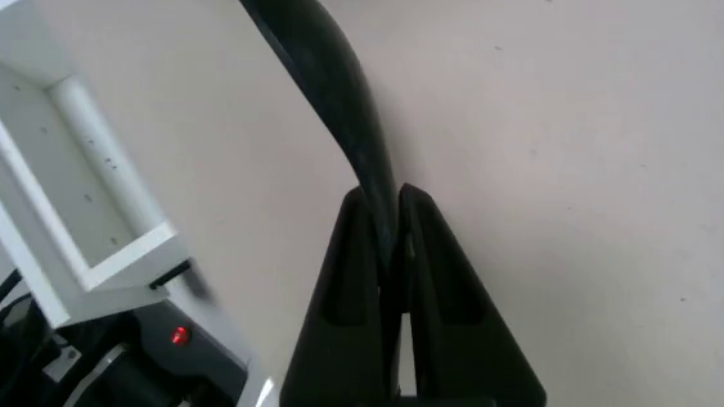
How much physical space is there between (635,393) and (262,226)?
0.137m

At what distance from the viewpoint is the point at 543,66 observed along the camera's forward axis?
5.96 inches

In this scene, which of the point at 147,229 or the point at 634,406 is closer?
the point at 634,406

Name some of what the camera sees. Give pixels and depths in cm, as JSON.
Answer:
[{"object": "open drawer", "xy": [64, 171], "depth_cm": 48.5}]

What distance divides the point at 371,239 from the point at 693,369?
0.411 ft

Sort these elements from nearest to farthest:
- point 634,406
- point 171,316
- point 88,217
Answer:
point 634,406, point 88,217, point 171,316

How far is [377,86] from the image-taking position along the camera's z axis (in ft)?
0.490

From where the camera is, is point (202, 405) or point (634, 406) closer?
point (634, 406)

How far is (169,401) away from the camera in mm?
693

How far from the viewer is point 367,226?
0.106 m

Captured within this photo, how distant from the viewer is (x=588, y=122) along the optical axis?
0.149m

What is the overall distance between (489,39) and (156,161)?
4.93 inches

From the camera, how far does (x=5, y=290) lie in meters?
0.689

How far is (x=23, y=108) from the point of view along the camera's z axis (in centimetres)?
48.4

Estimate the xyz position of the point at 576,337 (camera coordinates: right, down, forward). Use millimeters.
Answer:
(72, 45, 141)

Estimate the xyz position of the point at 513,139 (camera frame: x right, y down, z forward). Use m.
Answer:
(0.053, -0.022, 0.148)

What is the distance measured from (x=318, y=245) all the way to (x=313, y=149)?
0.109ft

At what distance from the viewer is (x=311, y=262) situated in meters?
0.141
